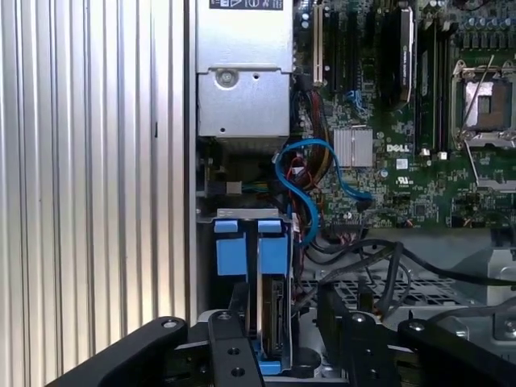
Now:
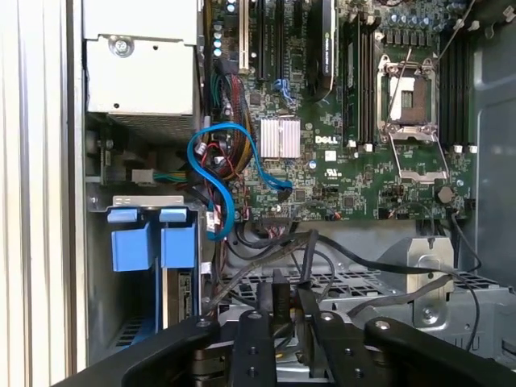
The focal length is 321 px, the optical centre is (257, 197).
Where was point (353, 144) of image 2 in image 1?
[427, 153]
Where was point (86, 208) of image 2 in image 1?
[196, 220]
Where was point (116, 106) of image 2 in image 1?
[222, 130]
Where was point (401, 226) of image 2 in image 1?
[475, 234]
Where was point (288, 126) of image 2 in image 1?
[360, 136]
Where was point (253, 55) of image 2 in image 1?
[326, 68]
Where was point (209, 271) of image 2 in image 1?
[292, 275]
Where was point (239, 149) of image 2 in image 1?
[318, 161]
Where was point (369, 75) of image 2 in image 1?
[444, 82]
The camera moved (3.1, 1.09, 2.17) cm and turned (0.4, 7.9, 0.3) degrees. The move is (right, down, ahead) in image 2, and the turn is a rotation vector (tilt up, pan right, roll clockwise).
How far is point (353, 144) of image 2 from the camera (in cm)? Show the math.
Same point in image 1: (427, 153)
Lens distortion: small
With the camera's turn undone = (427, 153) rotated by (-0.4, -7.9, -0.3) degrees = (374, 157)
Disparity in x = 374 - 353 = 21 px
Pixels from centre = 374 - 257 = 117 px
Depth = (focal length * move right - pixels from centre * move ahead) / disparity = (321 * 3.1 - 117 * 2.17) / 21 = (995.1 - 253.89) / 21 = 741.21 / 21 = 35.3 cm
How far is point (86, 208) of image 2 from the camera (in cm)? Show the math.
Same point in image 1: (196, 220)
Lens distortion: small
With the camera's turn undone = (196, 220) rotated by (-0.4, -7.9, -0.3) degrees = (149, 224)
Disparity in x = 149 - 86 = 63 px
Pixels from centre = 149 - 257 = -108 px
Depth = (focal length * move right - pixels from centre * move ahead) / disparity = (321 * 3.1 - (-108) * 2.17) / 63 = (995.1 - (-234.36)) / 63 = 1229.46 / 63 = 19.5 cm
